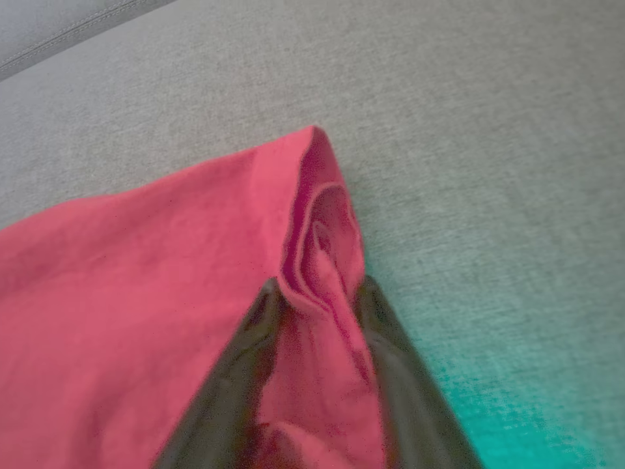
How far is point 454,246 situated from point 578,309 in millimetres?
36

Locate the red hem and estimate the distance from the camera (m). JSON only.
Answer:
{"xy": [315, 215], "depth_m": 0.108}

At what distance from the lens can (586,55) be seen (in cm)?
12.5

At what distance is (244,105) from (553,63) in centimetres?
12.7

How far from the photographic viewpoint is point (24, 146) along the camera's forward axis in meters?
0.178

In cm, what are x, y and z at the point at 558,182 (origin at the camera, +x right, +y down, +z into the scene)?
(7.9, -1.7, 10.2)

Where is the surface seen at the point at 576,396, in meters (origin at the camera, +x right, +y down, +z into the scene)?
(0.066, 0.040, 0.075)

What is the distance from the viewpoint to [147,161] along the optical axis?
0.474 ft

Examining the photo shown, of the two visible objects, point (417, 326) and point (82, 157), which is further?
point (82, 157)

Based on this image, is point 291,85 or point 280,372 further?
point 291,85

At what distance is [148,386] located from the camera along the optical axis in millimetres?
94

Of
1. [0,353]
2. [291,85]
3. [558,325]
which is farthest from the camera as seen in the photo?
[291,85]

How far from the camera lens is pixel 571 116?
0.369 feet

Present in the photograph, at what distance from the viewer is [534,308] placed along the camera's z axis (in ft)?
0.283

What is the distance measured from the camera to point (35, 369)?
0.335 ft

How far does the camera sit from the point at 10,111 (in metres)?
0.211

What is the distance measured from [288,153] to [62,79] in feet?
0.668
